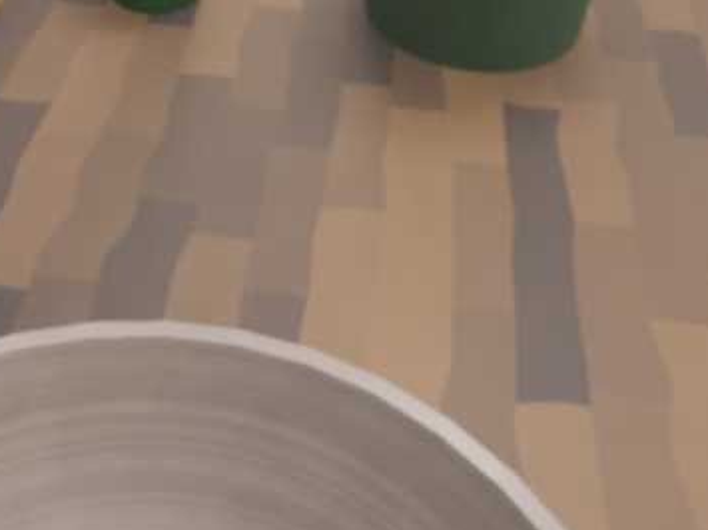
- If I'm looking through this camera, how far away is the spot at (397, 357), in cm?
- The range from the camera to the spot at (397, 357) is 19.5 centimeters.
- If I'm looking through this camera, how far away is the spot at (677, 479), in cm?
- The range from the camera to the spot at (677, 479) is 18.2 centimeters.
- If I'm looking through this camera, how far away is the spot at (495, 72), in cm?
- The range from the camera to the spot at (495, 72) is 26.6 centimeters.
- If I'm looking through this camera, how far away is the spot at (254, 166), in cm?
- The range from the camera to the spot at (254, 166) is 23.1 centimeters.
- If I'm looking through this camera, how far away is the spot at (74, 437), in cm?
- The range from the camera to the spot at (74, 437) is 14.6 centimeters.
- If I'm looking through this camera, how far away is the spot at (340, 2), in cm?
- The range from the camera to the spot at (340, 2) is 28.5 centimeters.
